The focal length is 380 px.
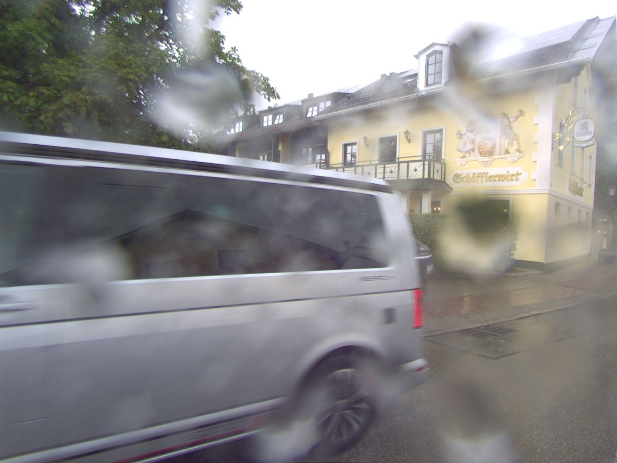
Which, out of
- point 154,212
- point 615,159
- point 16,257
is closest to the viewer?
point 16,257

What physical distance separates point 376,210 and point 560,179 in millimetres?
15477

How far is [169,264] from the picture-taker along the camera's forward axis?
2.18m

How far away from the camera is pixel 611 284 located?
10.7 metres

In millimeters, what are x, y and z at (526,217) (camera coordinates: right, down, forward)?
(8020, -511, 13436)

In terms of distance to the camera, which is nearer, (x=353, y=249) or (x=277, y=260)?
(x=277, y=260)

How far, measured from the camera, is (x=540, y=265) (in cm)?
1315

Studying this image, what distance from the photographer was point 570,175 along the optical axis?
16.5 m

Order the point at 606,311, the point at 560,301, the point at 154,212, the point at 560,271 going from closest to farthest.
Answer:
1. the point at 154,212
2. the point at 606,311
3. the point at 560,301
4. the point at 560,271

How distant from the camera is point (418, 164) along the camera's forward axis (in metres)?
15.0

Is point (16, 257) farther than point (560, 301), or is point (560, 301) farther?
point (560, 301)

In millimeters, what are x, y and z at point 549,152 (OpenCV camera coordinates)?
(8654, -2740, 13105)

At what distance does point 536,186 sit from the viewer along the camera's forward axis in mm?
13187

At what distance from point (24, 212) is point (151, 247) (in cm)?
57

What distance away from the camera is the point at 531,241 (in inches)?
525

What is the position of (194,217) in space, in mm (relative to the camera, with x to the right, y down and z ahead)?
(-663, -82, 2276)

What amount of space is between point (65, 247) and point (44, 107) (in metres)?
5.31

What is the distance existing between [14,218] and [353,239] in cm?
187

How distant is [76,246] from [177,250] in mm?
474

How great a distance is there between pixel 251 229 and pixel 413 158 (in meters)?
14.0

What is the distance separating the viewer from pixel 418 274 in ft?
9.80

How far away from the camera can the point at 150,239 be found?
228cm

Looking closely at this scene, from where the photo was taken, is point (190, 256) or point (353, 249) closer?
point (190, 256)
